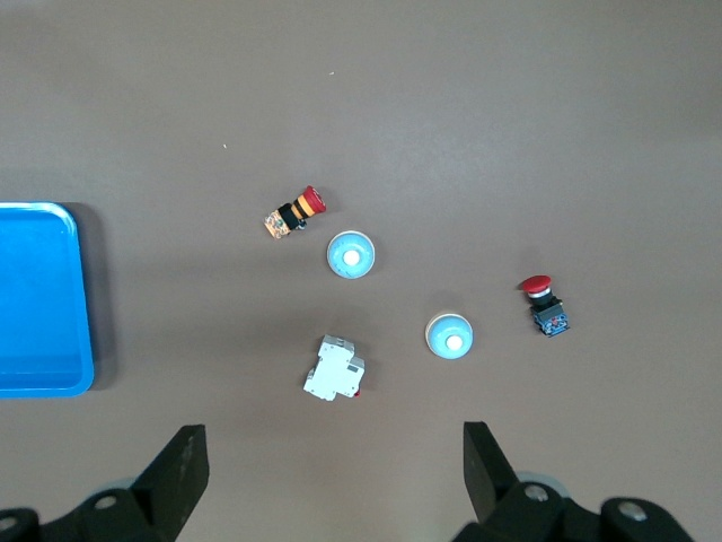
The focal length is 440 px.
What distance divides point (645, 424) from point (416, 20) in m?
0.646

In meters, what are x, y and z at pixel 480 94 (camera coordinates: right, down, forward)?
(0.150, -0.229, 0.558)

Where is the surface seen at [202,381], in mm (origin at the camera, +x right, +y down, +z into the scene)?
(-230, 155, 621)

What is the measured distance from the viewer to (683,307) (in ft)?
1.983

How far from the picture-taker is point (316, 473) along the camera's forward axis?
64.5 cm

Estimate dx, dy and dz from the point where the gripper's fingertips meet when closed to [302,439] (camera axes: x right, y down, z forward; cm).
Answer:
(-7.8, 18.4, 47.3)

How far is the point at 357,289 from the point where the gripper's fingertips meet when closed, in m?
0.439

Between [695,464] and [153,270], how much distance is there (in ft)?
2.734

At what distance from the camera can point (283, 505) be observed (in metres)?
0.654

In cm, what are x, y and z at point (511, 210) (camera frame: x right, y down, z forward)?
(19.8, -8.3, 58.3)

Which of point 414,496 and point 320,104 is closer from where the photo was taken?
point 320,104

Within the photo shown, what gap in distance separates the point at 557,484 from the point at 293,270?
0.506 metres

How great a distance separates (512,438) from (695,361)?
0.922 feet

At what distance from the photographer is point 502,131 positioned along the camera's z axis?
566 millimetres

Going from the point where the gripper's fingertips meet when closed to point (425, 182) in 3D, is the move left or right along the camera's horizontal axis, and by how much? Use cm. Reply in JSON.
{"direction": "right", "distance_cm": 9.3}

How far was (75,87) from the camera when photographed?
1.822ft

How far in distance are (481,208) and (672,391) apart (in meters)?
0.390

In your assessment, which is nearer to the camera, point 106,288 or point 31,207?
point 31,207

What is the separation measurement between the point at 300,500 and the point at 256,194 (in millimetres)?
455

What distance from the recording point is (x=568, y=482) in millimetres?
649

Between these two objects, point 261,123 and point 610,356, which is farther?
point 610,356

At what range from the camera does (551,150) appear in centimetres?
57.0

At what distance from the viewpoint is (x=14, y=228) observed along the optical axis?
58.2 centimetres

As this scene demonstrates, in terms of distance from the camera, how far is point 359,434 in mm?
636

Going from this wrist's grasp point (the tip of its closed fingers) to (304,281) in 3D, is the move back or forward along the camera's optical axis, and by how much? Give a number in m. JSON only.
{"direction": "forward", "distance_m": 0.435}
